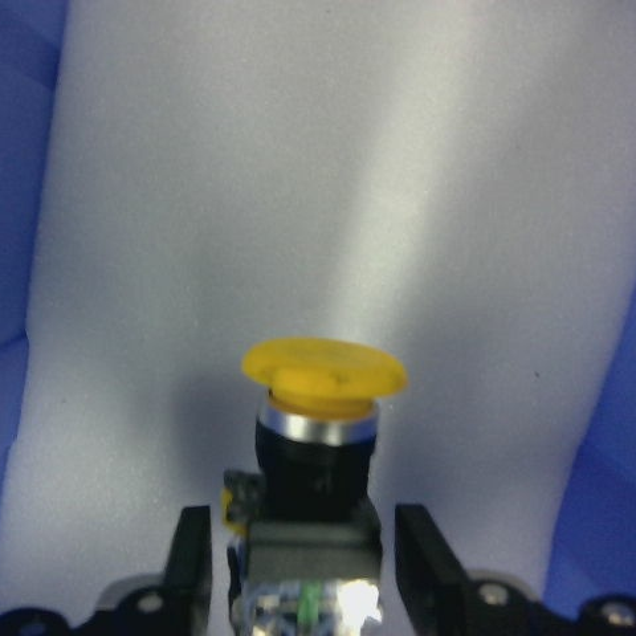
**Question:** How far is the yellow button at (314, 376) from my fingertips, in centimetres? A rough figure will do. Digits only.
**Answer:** 5

